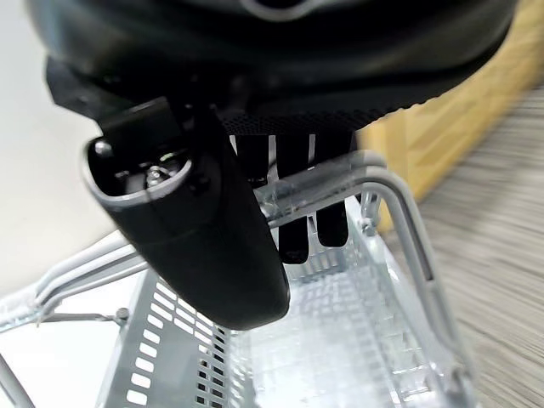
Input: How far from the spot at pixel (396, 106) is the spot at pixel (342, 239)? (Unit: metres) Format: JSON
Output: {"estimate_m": 0.076}
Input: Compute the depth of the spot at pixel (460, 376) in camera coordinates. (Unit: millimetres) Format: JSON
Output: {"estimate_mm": 155}
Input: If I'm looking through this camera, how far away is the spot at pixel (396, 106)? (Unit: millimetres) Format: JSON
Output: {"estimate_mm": 64}
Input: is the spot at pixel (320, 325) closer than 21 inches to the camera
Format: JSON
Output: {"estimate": true}
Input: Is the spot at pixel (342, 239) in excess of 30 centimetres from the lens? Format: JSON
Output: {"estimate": false}
